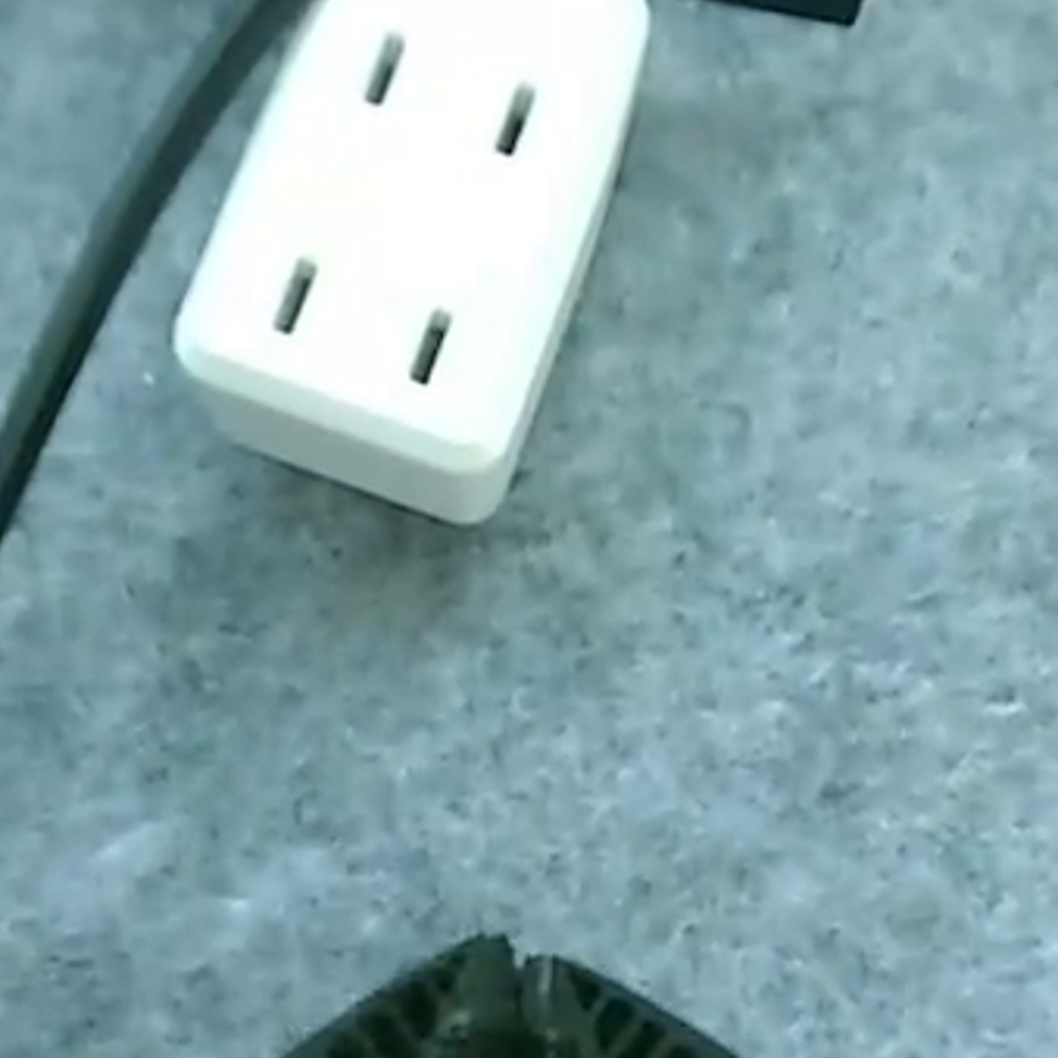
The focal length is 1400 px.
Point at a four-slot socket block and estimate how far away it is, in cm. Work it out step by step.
Pixel: (426, 229)
Edges: (246, 145), (586, 270)
Apparent span = √((586 - 246)² + (270 - 145)²) = 362 px
True span ≈ 3.1 cm
Distance = focal length × true span / apparent span = 1400 × 3.1 / 362 = 12.0 cm
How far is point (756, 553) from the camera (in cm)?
14.3
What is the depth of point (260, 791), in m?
0.14
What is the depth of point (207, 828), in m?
0.14
